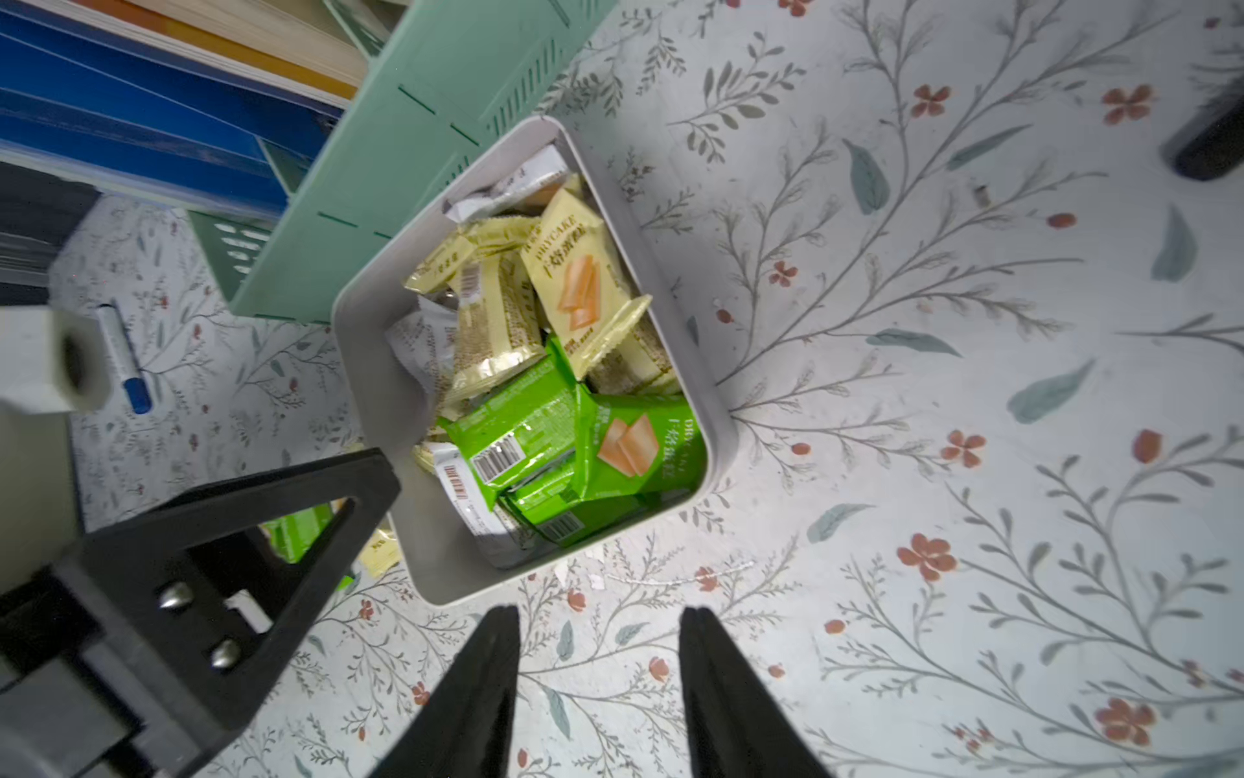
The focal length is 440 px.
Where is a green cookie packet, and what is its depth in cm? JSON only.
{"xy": [641, 452], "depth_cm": 20.3}
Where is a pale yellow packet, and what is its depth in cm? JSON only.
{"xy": [593, 309], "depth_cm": 19.5}
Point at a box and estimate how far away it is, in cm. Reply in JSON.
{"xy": [451, 571], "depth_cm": 25.3}
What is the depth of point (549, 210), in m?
0.214
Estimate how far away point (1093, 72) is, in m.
0.170
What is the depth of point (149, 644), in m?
0.120
